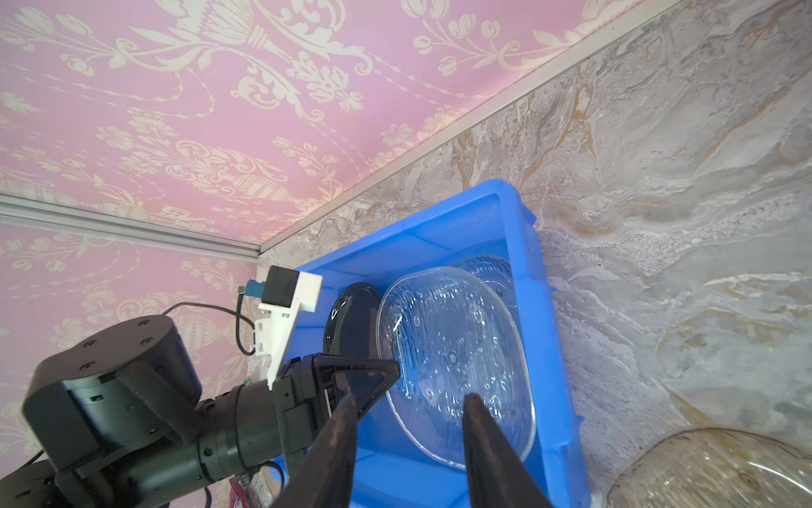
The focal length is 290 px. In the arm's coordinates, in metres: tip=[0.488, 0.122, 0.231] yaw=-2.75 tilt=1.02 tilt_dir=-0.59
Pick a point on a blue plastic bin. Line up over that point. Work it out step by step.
Blue plastic bin: pixel (483, 221)
Where the gripper would land: (531, 381)
Gap right in the image ≈ -0.037 m
Gap up in the image ≈ 0.121 m
Image right, in the arm's axes = (cos(yaw), sin(yaw)) = (cos(-2.75), sin(-2.75)) = (-0.924, -0.382)
Image up, in the arm's axes = (-sin(yaw), cos(yaw)) = (0.382, -0.924)
Move = gap right × image right + gap up × image up = -0.037 × (-0.924, -0.382) + 0.121 × (0.382, -0.924) = (0.080, -0.098) m
Target = tip + move = (0.488, 0.122) + (0.080, -0.098) = (0.568, 0.024) m
Distance to move = √(0.080² + (-0.098)²) = 0.127 m
Lined up already (within 0.02 m)? 0.127 ≥ 0.02, so no
